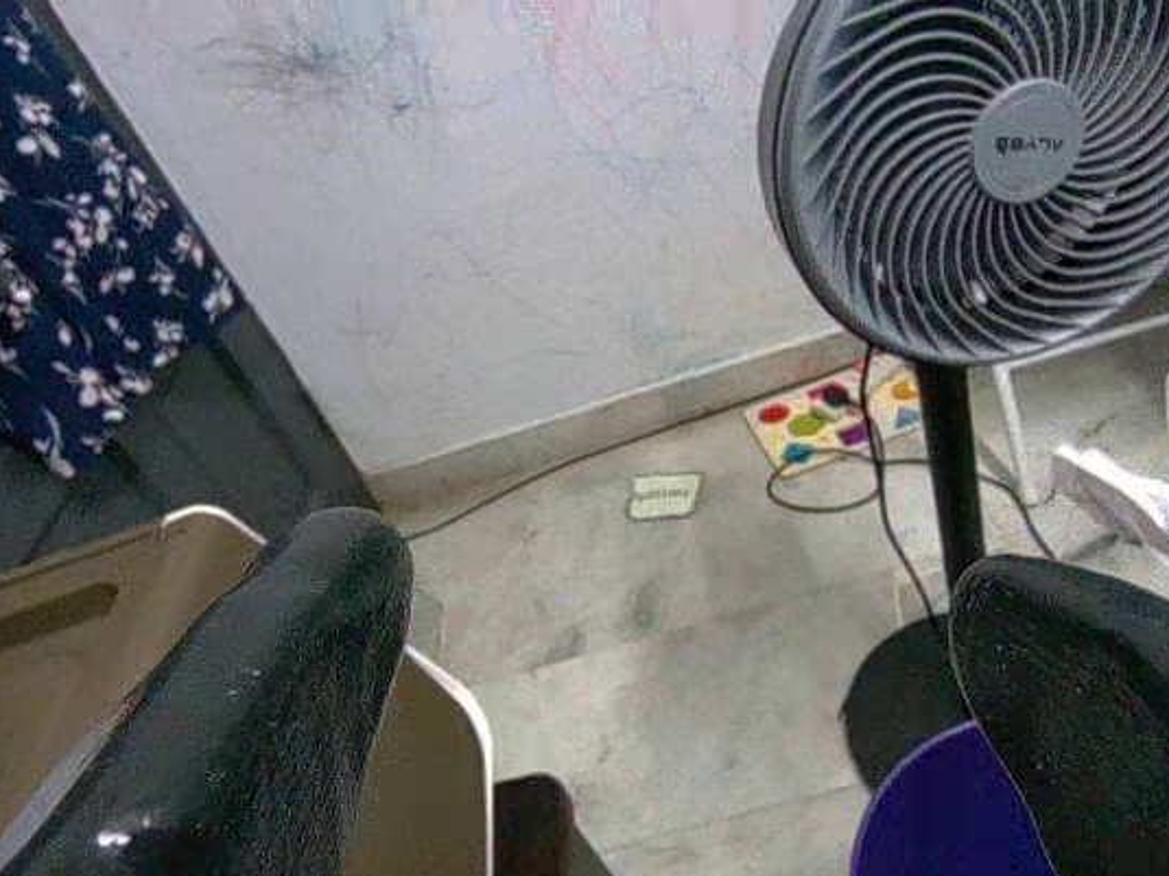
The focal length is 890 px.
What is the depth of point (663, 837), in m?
0.975
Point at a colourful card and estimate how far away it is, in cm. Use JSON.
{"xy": [827, 416], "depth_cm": 138.8}
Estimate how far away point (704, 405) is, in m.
1.472
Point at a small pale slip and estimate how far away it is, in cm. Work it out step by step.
Pixel: (663, 496)
Edges: (631, 499), (698, 493)
Size in pixels = sqrt((698 - 631)^2 + (499 - 493)^2) = 67 px
Real size ≈ 10.5 cm
Distance from the camera = focal length * real size / size in pixels = 890 * 10.5 / 67 = 139.5 cm
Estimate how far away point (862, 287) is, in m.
0.515
